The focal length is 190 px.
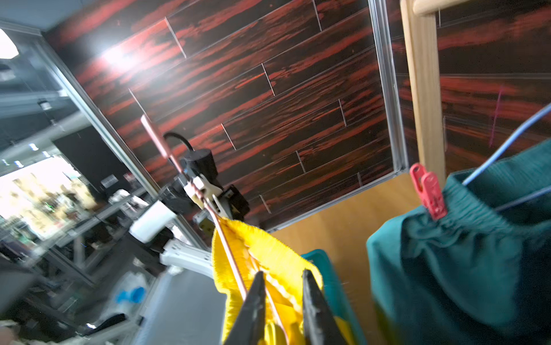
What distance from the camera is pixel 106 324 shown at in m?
0.914

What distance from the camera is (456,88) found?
1.667 ft

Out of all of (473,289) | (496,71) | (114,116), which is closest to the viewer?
(473,289)

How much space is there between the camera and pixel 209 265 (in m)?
0.582

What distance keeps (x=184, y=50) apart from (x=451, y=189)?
2.557ft

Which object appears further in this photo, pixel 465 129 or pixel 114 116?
pixel 114 116

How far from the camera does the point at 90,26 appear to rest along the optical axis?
60.1cm

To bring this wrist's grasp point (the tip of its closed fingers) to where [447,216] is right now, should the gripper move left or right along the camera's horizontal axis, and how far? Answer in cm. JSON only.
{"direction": "right", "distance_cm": 16.4}

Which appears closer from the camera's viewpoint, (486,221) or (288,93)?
(486,221)

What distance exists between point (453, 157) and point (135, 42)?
108.1cm

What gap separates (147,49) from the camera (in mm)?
637

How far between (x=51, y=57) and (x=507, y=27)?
1176 mm

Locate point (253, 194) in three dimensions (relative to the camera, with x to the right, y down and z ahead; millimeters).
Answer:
(-118, 100, 896)

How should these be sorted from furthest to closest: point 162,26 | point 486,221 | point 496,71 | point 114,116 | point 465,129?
point 114,116 → point 162,26 → point 465,129 → point 496,71 → point 486,221

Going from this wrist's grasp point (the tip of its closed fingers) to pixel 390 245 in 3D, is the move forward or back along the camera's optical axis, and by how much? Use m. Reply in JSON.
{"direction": "forward", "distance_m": 0.114}

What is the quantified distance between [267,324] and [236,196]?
24.6cm

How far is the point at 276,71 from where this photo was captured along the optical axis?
69.9 centimetres

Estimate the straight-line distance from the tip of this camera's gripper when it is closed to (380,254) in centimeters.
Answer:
17.0

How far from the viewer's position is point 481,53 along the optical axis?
419 mm

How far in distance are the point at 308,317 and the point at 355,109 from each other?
0.825 meters

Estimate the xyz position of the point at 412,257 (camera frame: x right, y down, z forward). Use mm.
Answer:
(144, 86, 207)

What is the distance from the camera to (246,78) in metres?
0.701

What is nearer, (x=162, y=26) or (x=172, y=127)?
(x=162, y=26)

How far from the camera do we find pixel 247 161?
2.718ft

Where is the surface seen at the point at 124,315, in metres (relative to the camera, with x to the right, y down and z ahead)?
(-0.810, 0.703, 1.006)

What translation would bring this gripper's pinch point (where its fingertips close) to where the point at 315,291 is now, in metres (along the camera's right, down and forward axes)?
(0.014, -0.005, -0.017)

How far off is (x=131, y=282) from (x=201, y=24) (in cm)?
161.9
